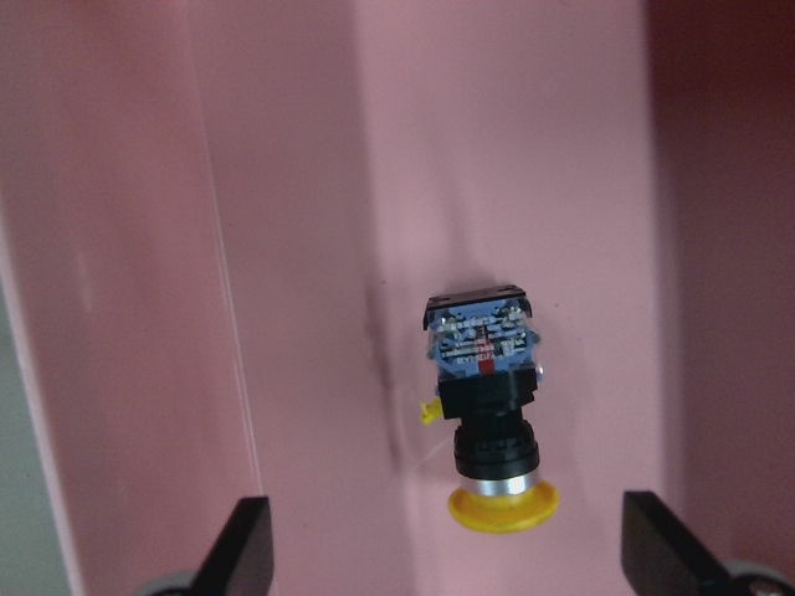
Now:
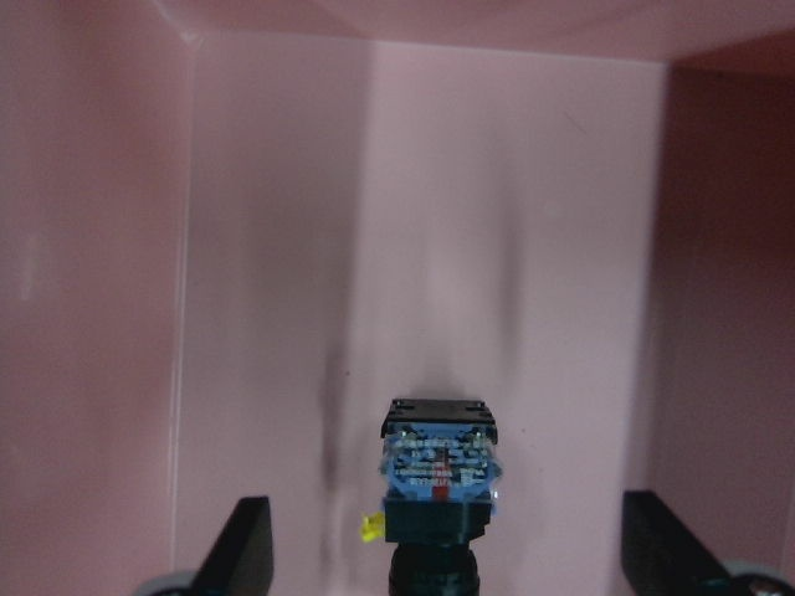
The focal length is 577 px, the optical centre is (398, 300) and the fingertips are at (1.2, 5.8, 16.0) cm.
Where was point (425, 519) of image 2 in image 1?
[477, 393]
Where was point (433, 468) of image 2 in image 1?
[476, 345]
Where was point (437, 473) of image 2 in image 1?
[480, 349]
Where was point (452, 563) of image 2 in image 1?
[509, 428]
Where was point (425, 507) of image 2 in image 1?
[475, 382]
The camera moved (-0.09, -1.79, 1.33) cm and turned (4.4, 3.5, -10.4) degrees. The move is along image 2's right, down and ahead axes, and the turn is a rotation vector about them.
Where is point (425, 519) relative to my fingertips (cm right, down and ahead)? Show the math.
In image 1: (477, 393)
Lens distortion: small
With the camera's turn undone = (477, 393) rotated by (-4.4, -3.5, 10.4) degrees = (420, 448)
Parallax in y = 448 - 519 = -71 px
Pixels from centre = 448 - 300 = 148 px
Depth = (focal length * move down - pixels from centre * move ahead) / parallax = (577 * (-1.79) - 148 * 1.33) / (-71) = (-1032.83 - 196.84) / (-71) = -1229.67 / (-71) = 17.3 cm
Right of the camera = (x - centre x) * depth / focal length = (425 - 398) * 17.3 / 577 = 0.8 cm
Down from the camera = (y - centre y) * depth / focal length = (519 - 300) * 17.3 / 577 = 6.6 cm
From the fingertips = (right, down, depth) - fingertips = (0.8, 6.6, 17.3) - (1.2, 5.8, 16.0) = (-0.4, 0.8, 1.3) cm
Between the fingers? maybe
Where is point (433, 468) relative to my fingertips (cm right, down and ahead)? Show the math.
In image 1: (476, 345)
Lens distortion: small
With the camera's turn undone = (476, 345) rotated by (-4.4, -3.5, 10.4) degrees = (428, 400)
Parallax in y = 400 - 468 = -68 px
Pixels from centre = 400 - 300 = 100 px
Depth = (focal length * move down - pixels from centre * move ahead) / parallax = (577 * (-1.79) - 100 * 1.33) / (-68) = (-1032.83 - 133) / (-68) = -1165.83 / (-68) = 17.1 cm
Right of the camera = (x - centre x) * depth / focal length = (433 - 398) * 17.1 / 577 = 1.0 cm
Down from the camera = (y - centre y) * depth / focal length = (468 - 300) * 17.1 / 577 = 5.0 cm
From the fingertips = (right, down, depth) - fingertips = (1.0, 5.0, 17.1) - (1.2, 5.8, 16.0) = (-0.2, -0.8, 1.1) cm
Between the fingers? maybe
